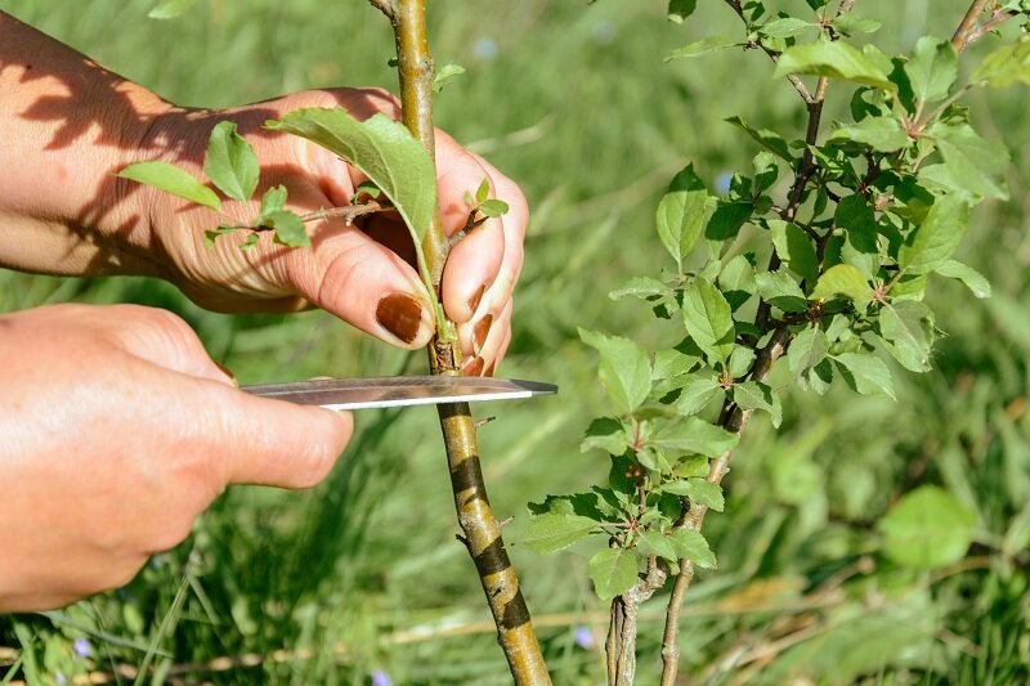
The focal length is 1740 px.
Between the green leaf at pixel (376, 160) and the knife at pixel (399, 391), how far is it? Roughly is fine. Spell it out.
Eight centimetres.

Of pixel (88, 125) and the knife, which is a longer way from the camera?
Pixel (88, 125).

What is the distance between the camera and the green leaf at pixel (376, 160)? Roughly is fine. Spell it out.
Forty-three centimetres.

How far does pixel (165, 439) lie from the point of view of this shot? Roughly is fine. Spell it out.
Forty-five centimetres.

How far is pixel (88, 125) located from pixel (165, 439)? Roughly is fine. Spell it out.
Seventeen centimetres.

